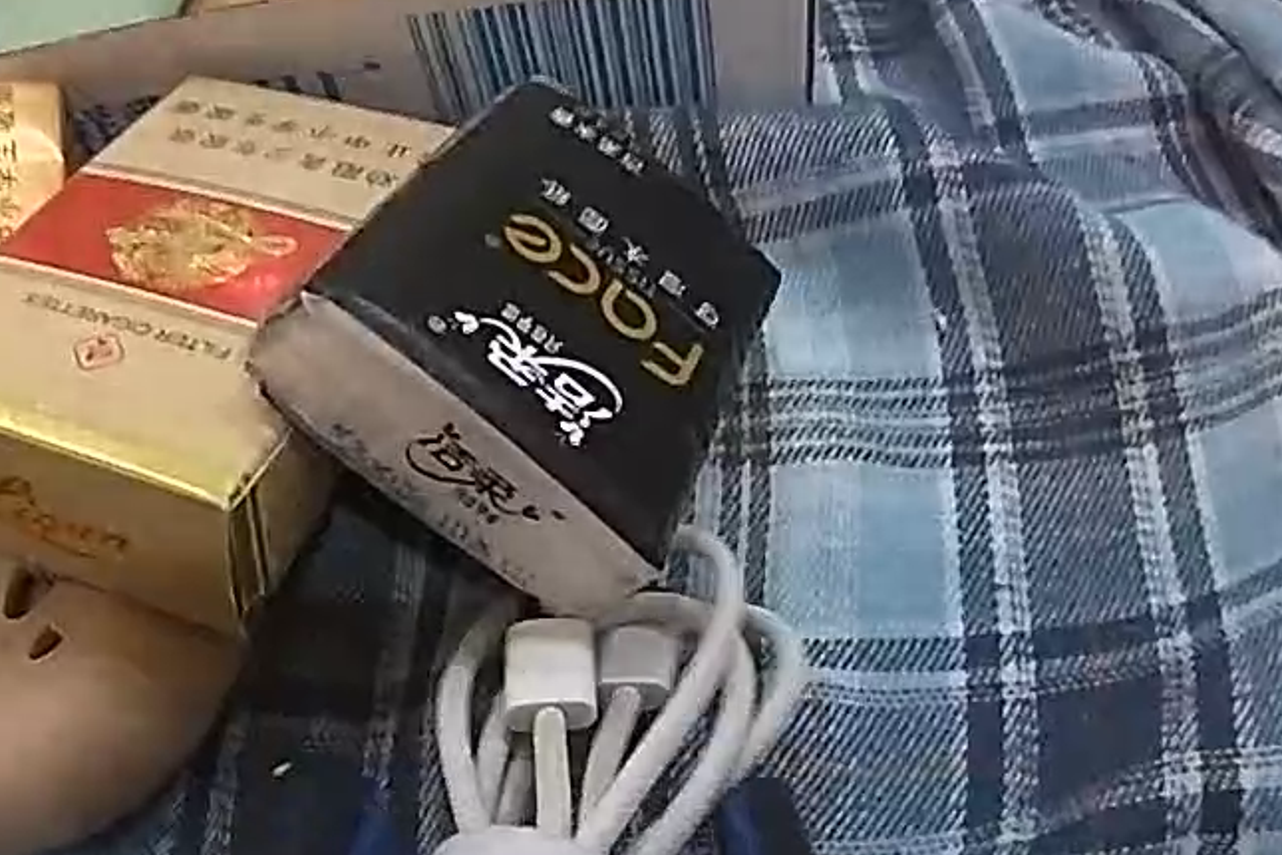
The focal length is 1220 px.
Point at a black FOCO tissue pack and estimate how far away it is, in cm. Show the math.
Pixel: (533, 346)
Edges: (374, 210), (700, 470)
Apparent size = sqrt((700 - 374)^2 + (470 - 210)^2) = 417 px
Physical size: about 4.7 cm
Distance from the camera = focal length * physical size / apparent size = 1220 * 4.7 / 417 = 13.8 cm
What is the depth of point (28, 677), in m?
0.145
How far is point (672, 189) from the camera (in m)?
0.158
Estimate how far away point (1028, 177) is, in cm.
16.5
